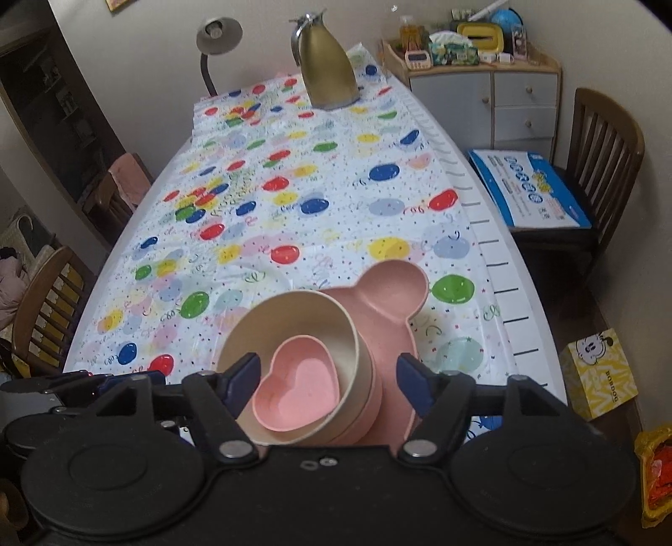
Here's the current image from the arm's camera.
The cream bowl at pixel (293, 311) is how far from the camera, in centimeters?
23.1 centimeters
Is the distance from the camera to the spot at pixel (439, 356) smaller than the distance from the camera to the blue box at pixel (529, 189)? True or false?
True
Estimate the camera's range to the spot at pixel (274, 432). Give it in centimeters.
19.5 centimeters
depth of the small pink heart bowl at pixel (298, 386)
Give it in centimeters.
23.2 centimeters
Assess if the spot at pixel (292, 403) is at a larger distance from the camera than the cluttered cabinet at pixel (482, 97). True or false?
False
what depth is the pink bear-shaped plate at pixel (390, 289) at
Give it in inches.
11.4 inches
